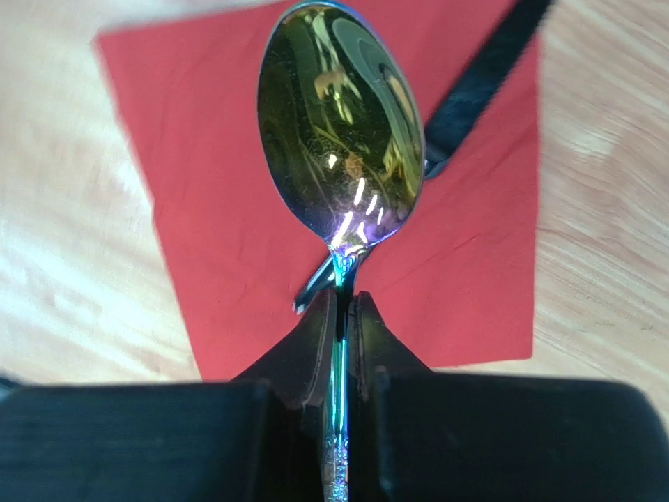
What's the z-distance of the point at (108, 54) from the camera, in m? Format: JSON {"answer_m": 0.21}
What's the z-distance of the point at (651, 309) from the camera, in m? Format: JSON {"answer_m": 0.24}
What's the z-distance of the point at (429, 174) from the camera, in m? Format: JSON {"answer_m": 0.22}
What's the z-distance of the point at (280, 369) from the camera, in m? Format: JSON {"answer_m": 0.08}
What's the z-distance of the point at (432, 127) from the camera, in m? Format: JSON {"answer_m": 0.21}
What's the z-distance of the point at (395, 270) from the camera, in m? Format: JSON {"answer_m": 0.24}
